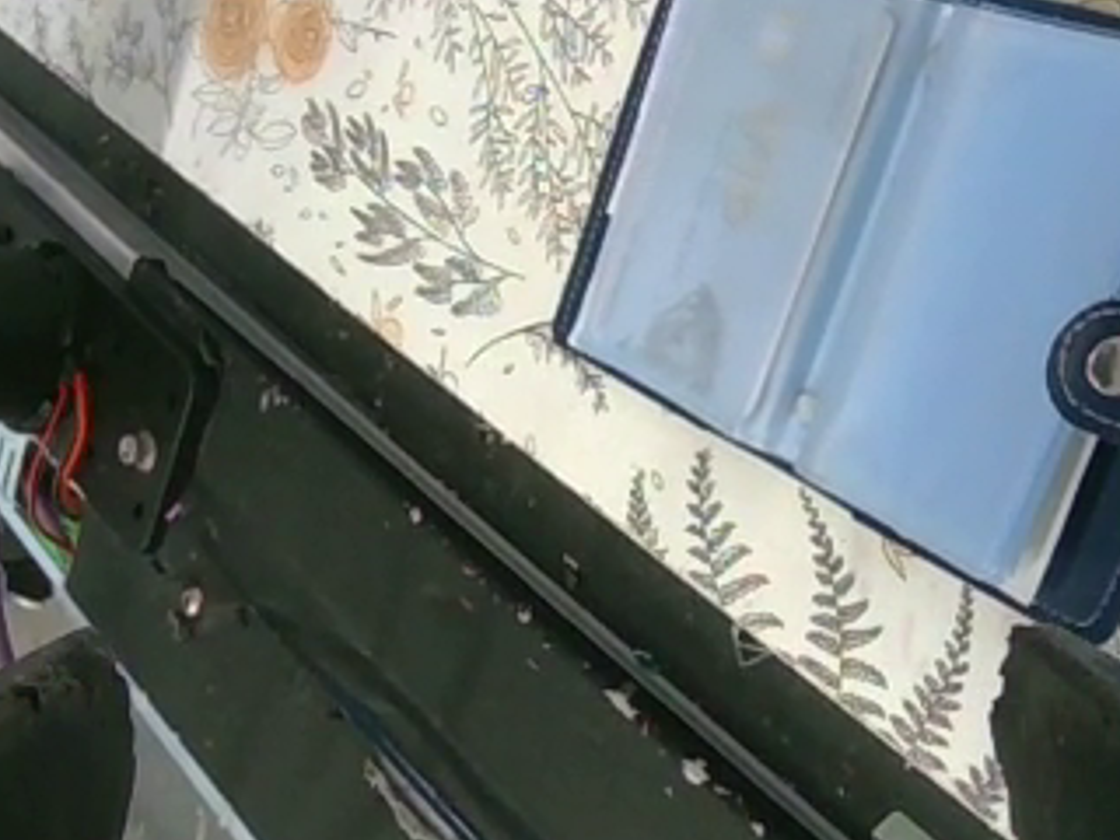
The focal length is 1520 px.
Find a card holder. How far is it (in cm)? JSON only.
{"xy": [1118, 397], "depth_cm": 23.9}
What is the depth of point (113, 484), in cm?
51.1
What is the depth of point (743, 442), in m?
0.320
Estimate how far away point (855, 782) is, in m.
0.316
